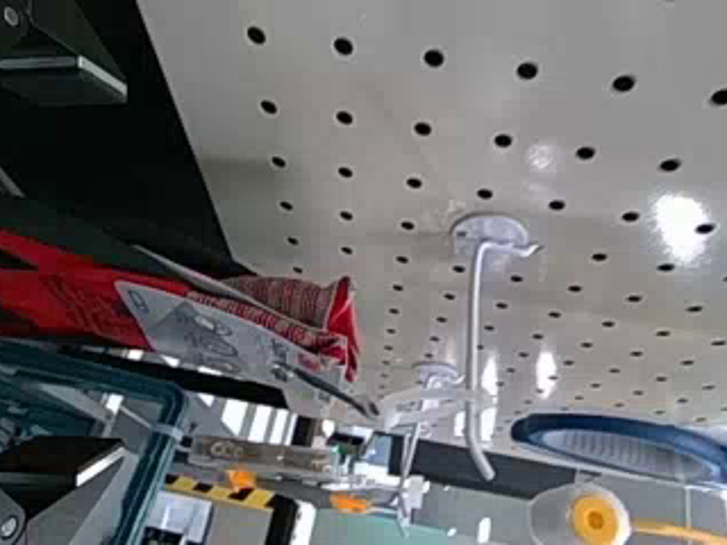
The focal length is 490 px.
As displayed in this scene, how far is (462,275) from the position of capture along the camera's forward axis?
0.856ft

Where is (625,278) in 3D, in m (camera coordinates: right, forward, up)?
(0.126, 0.236, -0.003)

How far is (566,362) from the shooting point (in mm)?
337

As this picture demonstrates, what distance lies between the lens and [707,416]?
37.0cm

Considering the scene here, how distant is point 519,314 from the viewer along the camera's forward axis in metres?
0.29

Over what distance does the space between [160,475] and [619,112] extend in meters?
0.26

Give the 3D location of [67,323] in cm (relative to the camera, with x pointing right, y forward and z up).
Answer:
(-13.1, 21.5, -2.3)

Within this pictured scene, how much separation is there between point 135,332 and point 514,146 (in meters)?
0.17

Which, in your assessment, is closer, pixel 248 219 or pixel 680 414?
pixel 248 219

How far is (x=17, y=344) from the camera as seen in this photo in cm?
26.0

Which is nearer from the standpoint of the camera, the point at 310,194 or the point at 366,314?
the point at 310,194

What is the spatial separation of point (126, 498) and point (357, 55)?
231 mm

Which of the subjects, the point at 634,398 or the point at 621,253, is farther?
the point at 634,398

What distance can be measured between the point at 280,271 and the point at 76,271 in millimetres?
133

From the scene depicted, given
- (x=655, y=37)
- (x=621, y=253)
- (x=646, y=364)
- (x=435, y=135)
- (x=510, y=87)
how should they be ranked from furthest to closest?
(x=646, y=364), (x=621, y=253), (x=435, y=135), (x=510, y=87), (x=655, y=37)

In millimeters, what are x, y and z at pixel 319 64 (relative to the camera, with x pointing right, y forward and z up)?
(-15, 167, 71)

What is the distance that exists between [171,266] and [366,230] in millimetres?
101

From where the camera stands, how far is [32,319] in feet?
0.72

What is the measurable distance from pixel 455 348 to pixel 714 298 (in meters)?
0.15

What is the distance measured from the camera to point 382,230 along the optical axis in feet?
0.79

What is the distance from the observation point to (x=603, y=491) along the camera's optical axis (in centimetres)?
30.5

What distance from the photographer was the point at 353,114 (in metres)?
0.18

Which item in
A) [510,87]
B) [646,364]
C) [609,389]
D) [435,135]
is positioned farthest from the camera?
[609,389]
